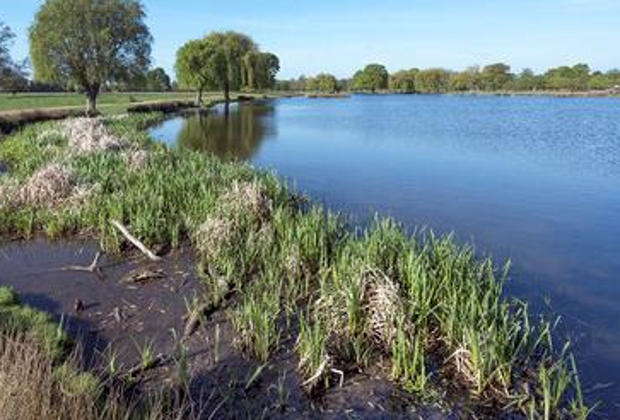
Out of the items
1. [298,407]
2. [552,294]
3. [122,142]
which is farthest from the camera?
[122,142]

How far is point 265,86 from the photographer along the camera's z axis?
53.7 m

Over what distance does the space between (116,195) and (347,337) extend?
5.57m

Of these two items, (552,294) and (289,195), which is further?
(289,195)

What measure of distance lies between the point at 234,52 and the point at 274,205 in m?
38.7

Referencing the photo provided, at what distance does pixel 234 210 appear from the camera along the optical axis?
7.31 meters

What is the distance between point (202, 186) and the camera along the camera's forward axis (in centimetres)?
829

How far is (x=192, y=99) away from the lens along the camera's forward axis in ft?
151

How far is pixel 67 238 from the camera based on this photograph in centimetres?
717

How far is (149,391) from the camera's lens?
3804 millimetres

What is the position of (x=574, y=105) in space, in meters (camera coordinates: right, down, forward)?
(23.18, -9.88, 41.22)

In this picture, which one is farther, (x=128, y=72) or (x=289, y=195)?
(x=128, y=72)

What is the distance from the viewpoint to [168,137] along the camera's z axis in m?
21.4

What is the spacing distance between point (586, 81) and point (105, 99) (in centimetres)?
3928

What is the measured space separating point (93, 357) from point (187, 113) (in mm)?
36630

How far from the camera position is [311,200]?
10.6m

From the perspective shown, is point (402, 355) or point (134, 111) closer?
point (402, 355)

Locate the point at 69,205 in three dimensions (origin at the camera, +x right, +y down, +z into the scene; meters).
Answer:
(-4.89, -0.07, 7.71)

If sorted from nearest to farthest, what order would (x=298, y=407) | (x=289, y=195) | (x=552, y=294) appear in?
1. (x=298, y=407)
2. (x=552, y=294)
3. (x=289, y=195)

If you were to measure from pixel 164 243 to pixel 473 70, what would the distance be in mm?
79778

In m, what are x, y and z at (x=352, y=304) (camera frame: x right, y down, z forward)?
(0.39, 0.97, 4.74)

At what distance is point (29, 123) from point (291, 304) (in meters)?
21.8

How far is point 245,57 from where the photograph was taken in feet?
141
